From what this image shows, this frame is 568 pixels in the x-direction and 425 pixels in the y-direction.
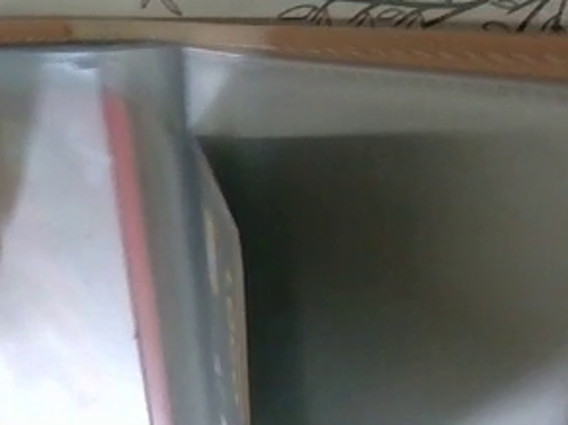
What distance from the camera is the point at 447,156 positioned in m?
0.098

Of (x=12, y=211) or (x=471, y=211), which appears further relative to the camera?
(x=12, y=211)

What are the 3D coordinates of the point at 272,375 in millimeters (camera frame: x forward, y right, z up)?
(127, -2, -28)

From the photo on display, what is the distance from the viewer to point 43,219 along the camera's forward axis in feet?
0.450

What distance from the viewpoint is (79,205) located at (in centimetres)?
13.1

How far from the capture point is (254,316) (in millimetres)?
125

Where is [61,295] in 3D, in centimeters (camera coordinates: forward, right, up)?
(14.2, -4.2, -1.6)

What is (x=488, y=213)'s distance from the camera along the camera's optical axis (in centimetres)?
9.6

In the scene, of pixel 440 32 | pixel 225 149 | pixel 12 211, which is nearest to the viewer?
pixel 440 32

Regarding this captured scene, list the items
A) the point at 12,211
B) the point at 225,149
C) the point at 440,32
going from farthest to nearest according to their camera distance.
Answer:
the point at 12,211 → the point at 225,149 → the point at 440,32

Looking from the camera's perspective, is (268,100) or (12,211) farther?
(12,211)

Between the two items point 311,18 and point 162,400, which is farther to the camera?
point 162,400

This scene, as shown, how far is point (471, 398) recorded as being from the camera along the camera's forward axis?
0.106m

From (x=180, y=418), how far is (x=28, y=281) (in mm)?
41

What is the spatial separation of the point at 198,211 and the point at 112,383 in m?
0.042

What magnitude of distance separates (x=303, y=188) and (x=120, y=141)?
3.1cm

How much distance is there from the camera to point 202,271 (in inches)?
4.95

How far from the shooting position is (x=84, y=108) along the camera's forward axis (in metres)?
0.122

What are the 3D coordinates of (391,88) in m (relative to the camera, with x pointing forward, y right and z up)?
(0.100, 0.013, 0.015)

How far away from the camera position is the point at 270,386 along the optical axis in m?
0.128

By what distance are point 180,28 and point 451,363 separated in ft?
0.213

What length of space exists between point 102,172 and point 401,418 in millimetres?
62
